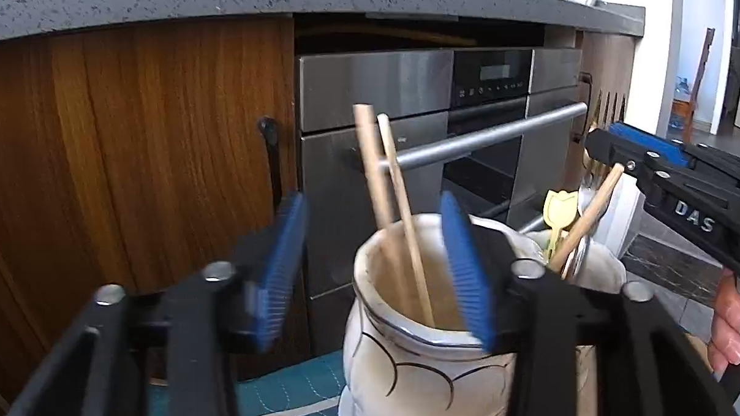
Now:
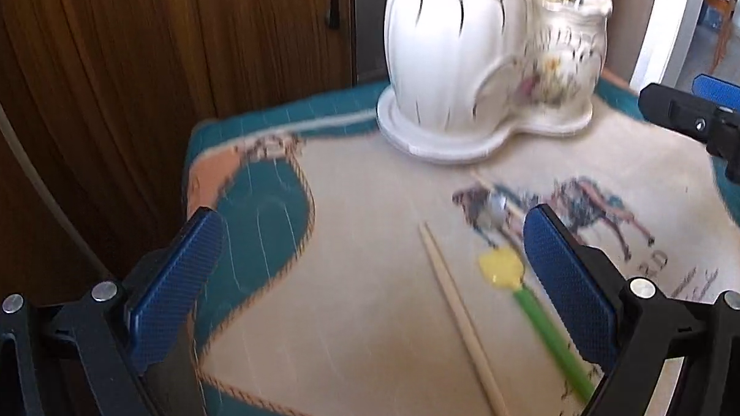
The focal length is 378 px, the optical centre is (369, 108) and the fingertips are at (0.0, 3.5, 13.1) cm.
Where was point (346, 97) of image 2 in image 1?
[300, 380]
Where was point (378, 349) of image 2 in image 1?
out of view
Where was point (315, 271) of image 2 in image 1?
out of view
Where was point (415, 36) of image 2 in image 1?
[387, 403]
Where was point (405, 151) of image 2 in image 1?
out of view
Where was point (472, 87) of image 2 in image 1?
out of view
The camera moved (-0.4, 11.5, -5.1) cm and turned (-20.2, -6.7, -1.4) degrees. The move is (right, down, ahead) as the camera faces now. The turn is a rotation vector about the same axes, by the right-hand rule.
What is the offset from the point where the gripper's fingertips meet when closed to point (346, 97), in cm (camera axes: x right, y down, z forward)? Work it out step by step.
Same point in image 1: (300, 380)
Lens distortion: too large to triangulate
Estimated depth ≈ 32.7 cm
Right of the camera = (x - centre x) × depth / focal length = (346 - 369) × 32.7 / 378 = -2.0 cm
Down from the camera = (y - centre y) × depth / focal length = (97 - 108) × 32.7 / 378 = -1.0 cm
Offset = (right, down, depth) - fingertips = (-2.0, -1.0, 32.7) - (0.0, 3.5, 13.1) = (-2.0, -4.5, 19.6) cm
Between the fingers? no
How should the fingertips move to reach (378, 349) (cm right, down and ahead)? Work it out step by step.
Same point in image 1: out of view, so can't triangulate
Estimated depth ≈ 15.7 cm
Right of the camera ≈ 0.4 cm
Down from the camera ≈ 11.8 cm
Offset = (right, down, depth) - fingertips = (0.4, 11.8, 15.7) - (0.0, 3.5, 13.1) = (0.4, 8.3, 2.6) cm
Between the fingers? no
